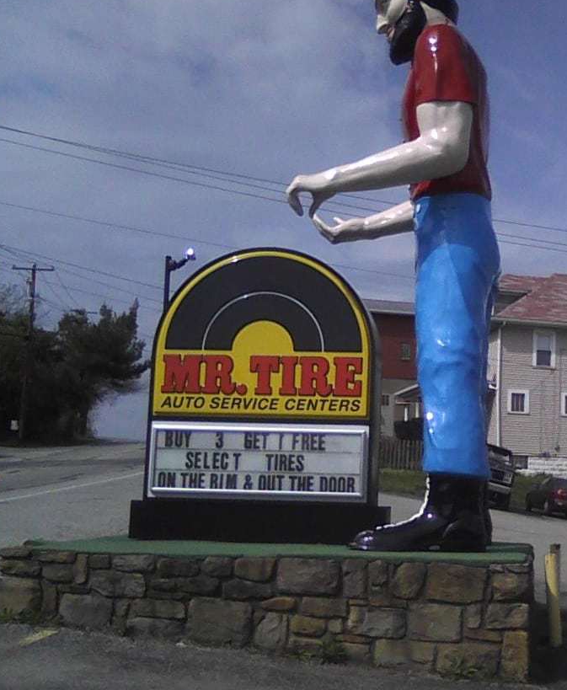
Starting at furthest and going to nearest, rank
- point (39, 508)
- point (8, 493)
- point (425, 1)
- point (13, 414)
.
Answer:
point (13, 414), point (8, 493), point (39, 508), point (425, 1)

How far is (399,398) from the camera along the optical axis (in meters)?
48.8

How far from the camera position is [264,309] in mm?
7533

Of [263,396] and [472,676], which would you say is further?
[263,396]

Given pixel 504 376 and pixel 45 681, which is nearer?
pixel 45 681

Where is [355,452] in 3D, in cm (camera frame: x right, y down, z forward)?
(52, 79, 725)

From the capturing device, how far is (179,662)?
579 cm

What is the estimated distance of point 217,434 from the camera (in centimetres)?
743

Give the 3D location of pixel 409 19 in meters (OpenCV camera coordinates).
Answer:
(0.85, -2.19, 6.64)

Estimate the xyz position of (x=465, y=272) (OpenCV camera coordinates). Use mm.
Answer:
(1176, -468, 6404)

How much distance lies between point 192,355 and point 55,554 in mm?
1871

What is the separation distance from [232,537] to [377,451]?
1.23 meters

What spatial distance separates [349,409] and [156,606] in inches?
80.7

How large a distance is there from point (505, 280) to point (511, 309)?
4415 millimetres

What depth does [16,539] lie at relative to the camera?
41.0ft

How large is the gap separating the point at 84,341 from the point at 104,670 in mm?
61642

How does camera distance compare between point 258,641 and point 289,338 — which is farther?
point 289,338

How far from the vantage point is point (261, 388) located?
7445mm

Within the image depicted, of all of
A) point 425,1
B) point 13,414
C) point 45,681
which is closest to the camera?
point 45,681

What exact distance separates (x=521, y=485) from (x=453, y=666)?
28.8 metres

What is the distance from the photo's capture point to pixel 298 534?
280 inches

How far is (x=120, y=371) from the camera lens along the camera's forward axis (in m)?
68.3

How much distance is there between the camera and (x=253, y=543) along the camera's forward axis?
22.9 feet
